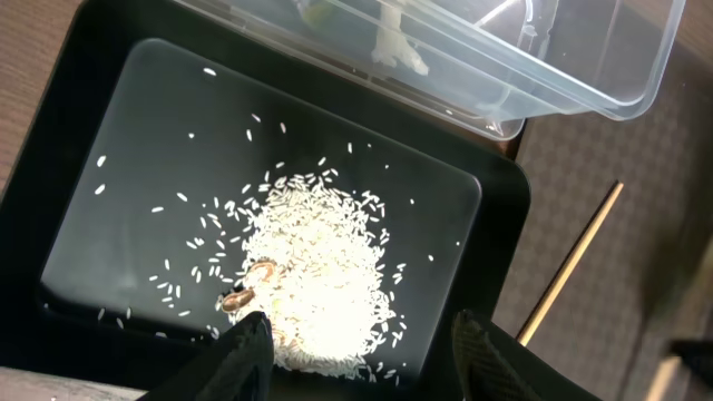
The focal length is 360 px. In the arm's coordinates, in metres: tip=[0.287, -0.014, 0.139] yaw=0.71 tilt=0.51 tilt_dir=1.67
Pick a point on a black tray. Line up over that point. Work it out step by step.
Black tray: at (56, 343)
Spot straight below the gripper: (289, 244)
Error right in the image ~ -0.121 m
Error up in the image ~ -0.045 m
Image right, in the arm's axes = (cos(yaw), sin(yaw)) = (cos(0.71), sin(0.71)) = (0.758, 0.652)
Image up, in the arm's axes = (-sin(yaw), cos(yaw)) = (-0.652, 0.758)
Move = error right * image right + error up * image up = -0.121 * (0.758, 0.652) + (-0.045) * (-0.652, 0.758) = (-0.062, -0.113) m
Target = tip + move = (0.287, -0.014) + (-0.062, -0.113) = (0.225, -0.127) m
Distance to move = sqrt((-0.062)**2 + (-0.113)**2) = 0.129 m
Lined up before moving (within 0.02 m)? 0.129 >= 0.02, so no
